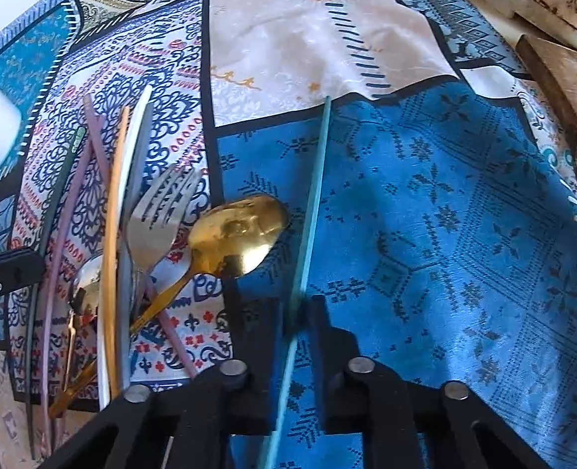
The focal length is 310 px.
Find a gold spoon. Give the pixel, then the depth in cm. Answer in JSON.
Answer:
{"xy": [239, 235], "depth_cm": 13.1}

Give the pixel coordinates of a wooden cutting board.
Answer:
[562, 68]

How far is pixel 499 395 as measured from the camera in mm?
102

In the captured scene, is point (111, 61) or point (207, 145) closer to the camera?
point (207, 145)

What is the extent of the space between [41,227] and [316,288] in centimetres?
17.9

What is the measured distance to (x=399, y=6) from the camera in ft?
0.590

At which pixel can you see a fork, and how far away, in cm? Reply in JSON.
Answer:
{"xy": [160, 212], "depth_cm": 13.2}

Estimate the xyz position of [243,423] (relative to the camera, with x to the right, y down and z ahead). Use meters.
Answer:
(-0.010, 0.044, 0.061)

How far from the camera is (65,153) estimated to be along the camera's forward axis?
173 millimetres

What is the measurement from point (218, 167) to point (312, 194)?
0.169 feet

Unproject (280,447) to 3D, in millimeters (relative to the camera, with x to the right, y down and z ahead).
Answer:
(-3, 91, 108)

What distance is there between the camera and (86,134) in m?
0.175

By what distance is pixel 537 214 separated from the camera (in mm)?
116

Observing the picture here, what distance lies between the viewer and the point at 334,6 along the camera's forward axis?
0.624ft

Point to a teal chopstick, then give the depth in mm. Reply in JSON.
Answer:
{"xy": [316, 183], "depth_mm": 135}

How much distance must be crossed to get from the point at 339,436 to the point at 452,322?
6.9cm

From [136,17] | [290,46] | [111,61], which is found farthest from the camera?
[136,17]

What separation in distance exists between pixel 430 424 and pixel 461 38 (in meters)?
0.230

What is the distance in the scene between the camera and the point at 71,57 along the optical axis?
22.0 centimetres

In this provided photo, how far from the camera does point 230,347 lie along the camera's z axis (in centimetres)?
12.3

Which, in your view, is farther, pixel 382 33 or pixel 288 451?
pixel 382 33
